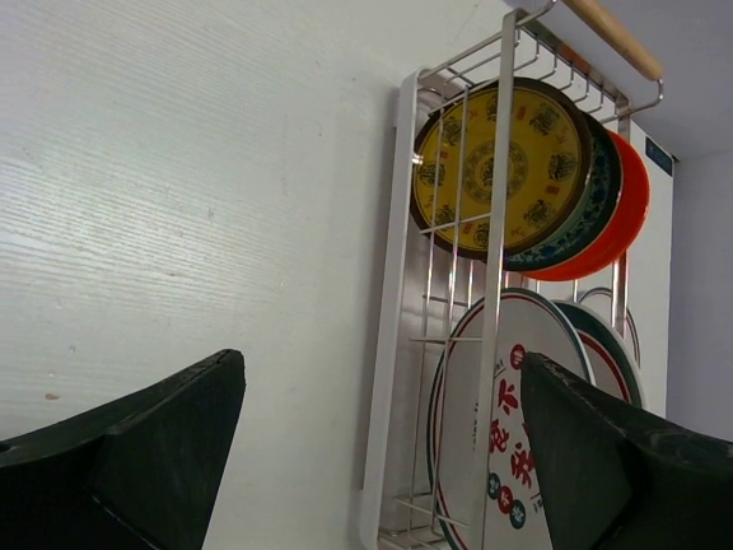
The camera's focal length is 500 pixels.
Can you confirm whether the orange plate at (x=612, y=243) is to the right of the gripper? -> yes
Are the robot's fingers to the left of the rack at (x=411, y=339)? -> yes
Which vertical direction in the frame gets the orange plate at (x=612, y=243) over to the rack at (x=411, y=339)? -> down
